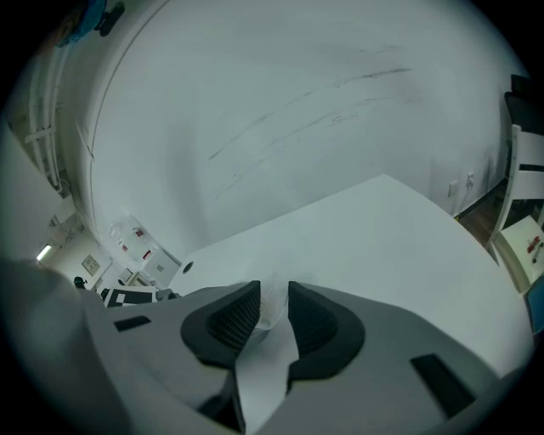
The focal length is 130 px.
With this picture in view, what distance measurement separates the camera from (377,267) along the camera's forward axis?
0.154 m

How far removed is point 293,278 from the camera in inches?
8.82

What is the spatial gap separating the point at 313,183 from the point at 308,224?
0.281 metres

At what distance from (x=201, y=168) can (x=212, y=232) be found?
402 millimetres

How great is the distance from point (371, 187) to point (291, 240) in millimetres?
256

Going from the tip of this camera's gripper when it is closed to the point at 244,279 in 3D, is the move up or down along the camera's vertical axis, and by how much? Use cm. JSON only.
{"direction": "down", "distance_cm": 9.4}

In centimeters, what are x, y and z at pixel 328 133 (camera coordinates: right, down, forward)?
(20.9, -31.5, 41.3)

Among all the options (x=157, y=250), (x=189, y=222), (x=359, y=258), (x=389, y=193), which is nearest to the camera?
(x=359, y=258)

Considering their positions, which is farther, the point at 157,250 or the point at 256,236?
the point at 157,250

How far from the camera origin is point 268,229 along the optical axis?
0.400 m

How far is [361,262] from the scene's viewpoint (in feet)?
0.576

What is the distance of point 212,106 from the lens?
39.2 cm

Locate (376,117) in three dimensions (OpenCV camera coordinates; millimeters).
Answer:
(400, -384, 337)

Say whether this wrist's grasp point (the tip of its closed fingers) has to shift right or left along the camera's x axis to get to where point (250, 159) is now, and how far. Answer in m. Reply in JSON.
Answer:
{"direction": "left", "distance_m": 0.088}

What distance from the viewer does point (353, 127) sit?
0.383 m

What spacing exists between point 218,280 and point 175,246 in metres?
0.948

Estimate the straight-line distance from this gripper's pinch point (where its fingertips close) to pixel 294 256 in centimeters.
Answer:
17.0

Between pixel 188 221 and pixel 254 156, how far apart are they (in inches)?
24.01

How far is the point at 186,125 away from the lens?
43.5 cm

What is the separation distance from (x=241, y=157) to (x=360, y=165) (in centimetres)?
50.1

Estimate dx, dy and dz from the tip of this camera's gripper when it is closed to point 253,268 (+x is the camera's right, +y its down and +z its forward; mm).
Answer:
(-40, 70, 193)

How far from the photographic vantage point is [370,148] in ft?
1.342

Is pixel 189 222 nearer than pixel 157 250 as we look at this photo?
Yes

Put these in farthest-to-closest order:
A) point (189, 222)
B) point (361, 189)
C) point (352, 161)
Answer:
point (189, 222) > point (352, 161) > point (361, 189)

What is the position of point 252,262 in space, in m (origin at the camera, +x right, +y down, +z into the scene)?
(-0.054, 0.117, 0.318)

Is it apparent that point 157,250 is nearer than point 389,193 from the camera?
No

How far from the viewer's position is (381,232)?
19.0cm
